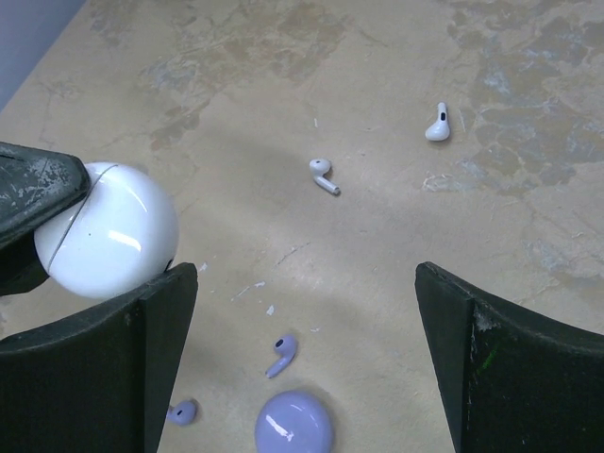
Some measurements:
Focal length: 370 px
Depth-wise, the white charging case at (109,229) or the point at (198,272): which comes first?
The white charging case at (109,229), I think.
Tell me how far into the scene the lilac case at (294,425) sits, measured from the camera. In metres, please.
I'd say 0.226 m.
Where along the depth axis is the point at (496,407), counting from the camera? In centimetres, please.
Depth: 8.6 cm.
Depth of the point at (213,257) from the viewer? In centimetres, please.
It's 30.3 cm away.
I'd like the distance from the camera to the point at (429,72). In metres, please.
Approximately 0.291 m.
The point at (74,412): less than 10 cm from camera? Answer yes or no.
yes
